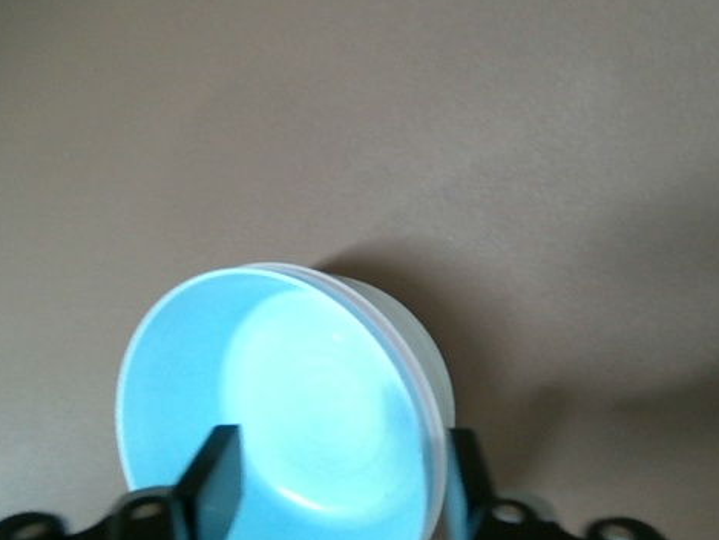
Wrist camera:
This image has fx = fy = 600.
Is the spot at pixel x=463, y=450 further away from the camera than the spot at pixel x=302, y=120?
nope

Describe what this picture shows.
A round, open container with a bright blue inside and a paler rim behind it, close to two black gripper fingers on a plain surface.

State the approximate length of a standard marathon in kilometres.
About 42.2 km

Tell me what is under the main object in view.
A plain greyish-brown surface

Which is at less depth: the spot at pixel x=201, y=279 or the spot at pixel x=172, y=278?
spot at pixel x=201, y=279

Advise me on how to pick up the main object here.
Grip it gently by the rim so the thin wall doesn't bend.

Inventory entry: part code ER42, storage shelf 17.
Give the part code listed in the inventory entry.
ER42

depth check: the blue bowl at x=276, y=424 beyond the spot at pixel x=236, y=465?
yep

